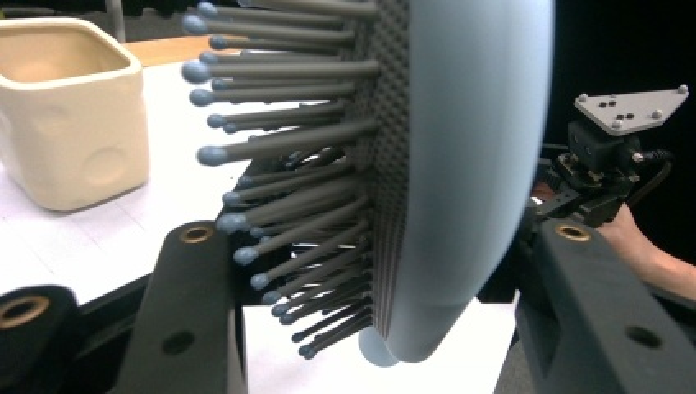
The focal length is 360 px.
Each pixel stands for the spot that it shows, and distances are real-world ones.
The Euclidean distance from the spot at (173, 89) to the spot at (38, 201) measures 0.211m.
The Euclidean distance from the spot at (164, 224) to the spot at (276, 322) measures 0.121m.
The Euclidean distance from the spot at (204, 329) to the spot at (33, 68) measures 0.302m.
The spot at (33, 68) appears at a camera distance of 0.251m.
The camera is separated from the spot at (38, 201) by 0.250m.
